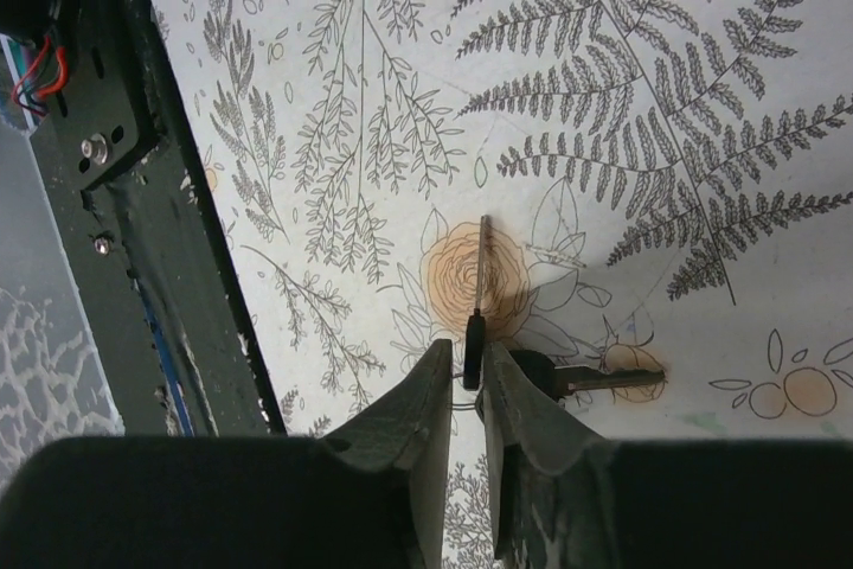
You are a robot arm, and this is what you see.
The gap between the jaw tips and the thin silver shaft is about 0.04m.
